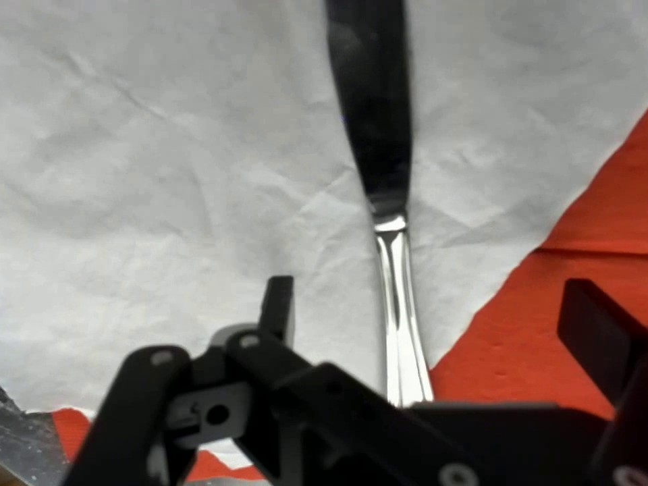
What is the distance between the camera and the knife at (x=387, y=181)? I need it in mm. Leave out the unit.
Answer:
146
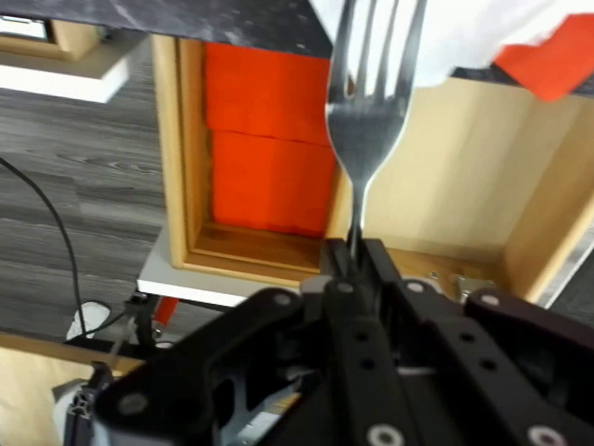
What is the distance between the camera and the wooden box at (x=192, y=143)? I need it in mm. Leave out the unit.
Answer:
431
